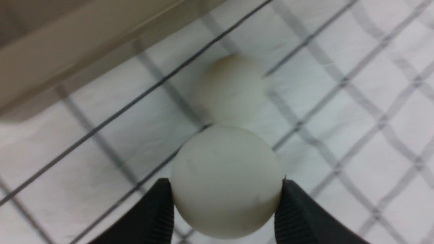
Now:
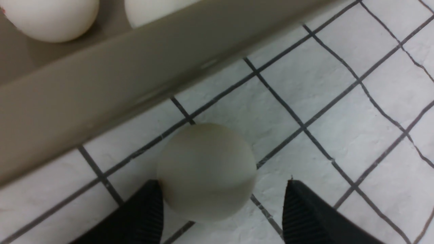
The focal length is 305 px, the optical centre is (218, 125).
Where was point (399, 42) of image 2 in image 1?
out of view
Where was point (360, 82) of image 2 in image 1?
out of view
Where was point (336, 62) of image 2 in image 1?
out of view
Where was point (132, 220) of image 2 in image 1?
on the gripper
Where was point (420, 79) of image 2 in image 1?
out of view
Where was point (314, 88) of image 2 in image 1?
out of view
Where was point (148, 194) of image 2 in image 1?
on the gripper
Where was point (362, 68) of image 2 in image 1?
out of view
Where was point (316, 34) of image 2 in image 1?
out of view
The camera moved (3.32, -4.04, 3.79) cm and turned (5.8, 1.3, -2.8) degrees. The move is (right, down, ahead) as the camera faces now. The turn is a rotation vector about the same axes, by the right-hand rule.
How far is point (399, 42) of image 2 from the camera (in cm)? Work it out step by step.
In image 1: out of view, so can't triangulate
Estimated depth ≈ 20.4 cm
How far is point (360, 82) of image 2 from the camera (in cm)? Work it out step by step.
In image 1: out of view, so can't triangulate
Estimated depth ≈ 18.5 cm
